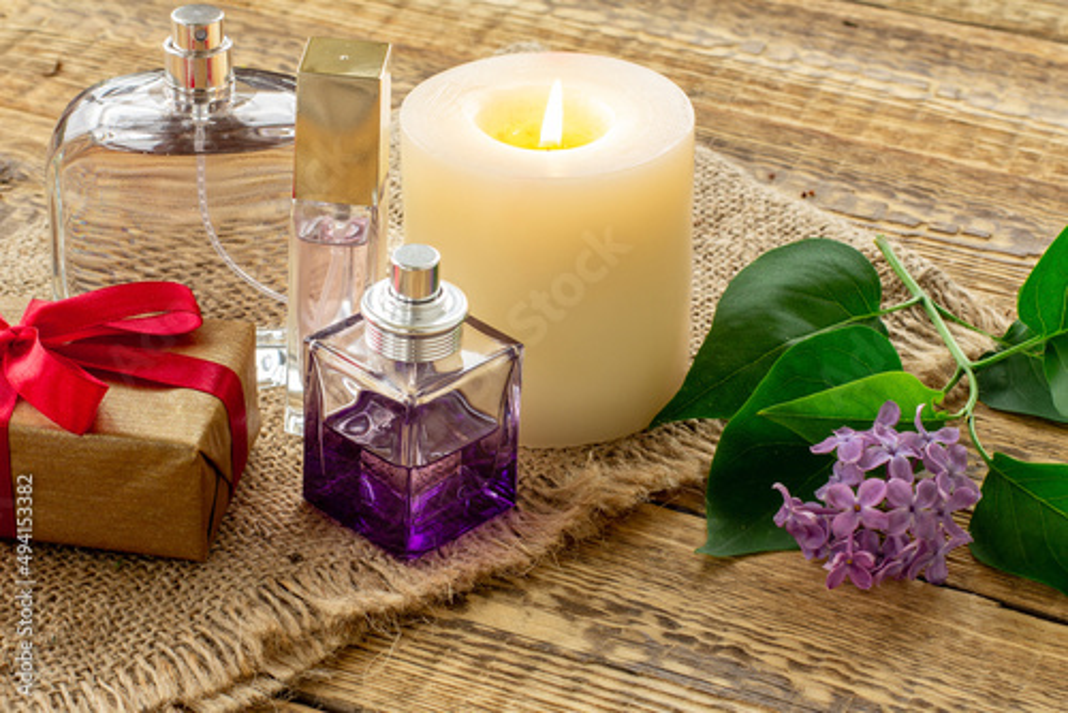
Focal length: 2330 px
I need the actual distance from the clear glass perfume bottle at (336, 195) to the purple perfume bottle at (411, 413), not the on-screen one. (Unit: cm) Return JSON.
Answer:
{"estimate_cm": 6.4}
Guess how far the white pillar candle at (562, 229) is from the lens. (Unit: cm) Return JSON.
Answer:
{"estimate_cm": 59.8}
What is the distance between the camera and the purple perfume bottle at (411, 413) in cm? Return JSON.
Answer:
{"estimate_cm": 57.6}
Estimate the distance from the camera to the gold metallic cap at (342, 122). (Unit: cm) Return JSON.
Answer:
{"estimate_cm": 58.8}
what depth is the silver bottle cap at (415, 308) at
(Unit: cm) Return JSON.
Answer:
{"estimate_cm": 56.9}
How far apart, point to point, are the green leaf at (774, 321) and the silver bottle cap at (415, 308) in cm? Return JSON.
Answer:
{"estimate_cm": 10.3}
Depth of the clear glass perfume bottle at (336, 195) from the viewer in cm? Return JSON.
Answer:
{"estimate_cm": 60.0}
